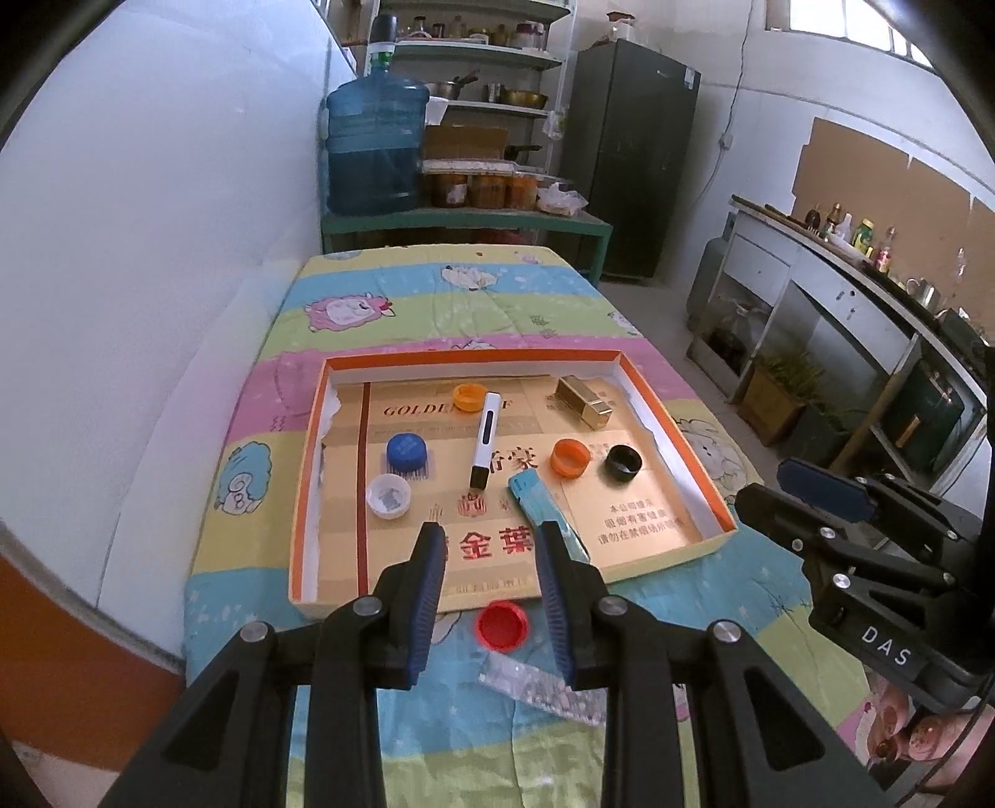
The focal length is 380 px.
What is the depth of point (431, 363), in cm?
34.8
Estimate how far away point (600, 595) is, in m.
0.08
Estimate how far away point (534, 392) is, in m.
0.36
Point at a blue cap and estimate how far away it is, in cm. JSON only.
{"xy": [406, 450], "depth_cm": 27.1}
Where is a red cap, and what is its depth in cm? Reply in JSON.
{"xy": [500, 626], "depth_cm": 20.1}
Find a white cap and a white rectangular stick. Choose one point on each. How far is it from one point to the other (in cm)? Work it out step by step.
White cap: at (388, 495), depth ≈ 25.6 cm
White rectangular stick: at (484, 438), depth ≈ 27.4 cm
Gap across the image ≈ 7.7 cm
Depth gap = 27.4 - 25.6 = 1.8 cm
Total distance = √(gap across the image² + depth gap²) = √(7.7² + 1.8²) = 7.9 cm
